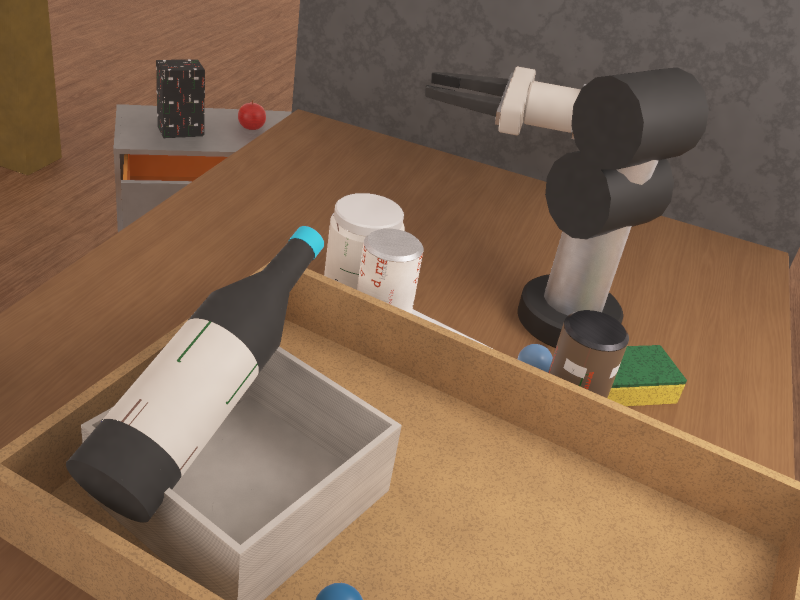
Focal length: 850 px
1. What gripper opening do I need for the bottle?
7.4cm
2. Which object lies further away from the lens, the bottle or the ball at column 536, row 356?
the ball
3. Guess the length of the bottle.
30.4cm
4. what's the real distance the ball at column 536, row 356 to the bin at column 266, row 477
33.2cm
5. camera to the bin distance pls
77.6cm
